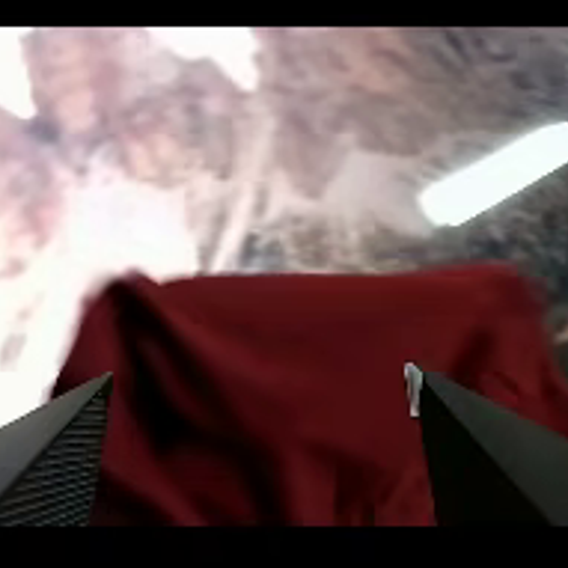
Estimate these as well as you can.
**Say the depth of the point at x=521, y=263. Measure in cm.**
About 61.2 cm.

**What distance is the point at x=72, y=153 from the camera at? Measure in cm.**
It's roughly 48.6 cm from the lens.

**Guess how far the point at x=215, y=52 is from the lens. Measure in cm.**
Roughly 56.6 cm.

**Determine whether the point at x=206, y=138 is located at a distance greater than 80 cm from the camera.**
nope

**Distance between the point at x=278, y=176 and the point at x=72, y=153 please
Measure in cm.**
Around 15.3 cm, point to point.

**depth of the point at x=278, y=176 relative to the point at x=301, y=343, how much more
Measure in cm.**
It's 9.7 cm farther away.

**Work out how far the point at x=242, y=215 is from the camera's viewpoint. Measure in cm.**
Its depth is about 52.1 cm.

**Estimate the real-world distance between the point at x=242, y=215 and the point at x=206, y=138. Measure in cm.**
It's about 6.6 cm.

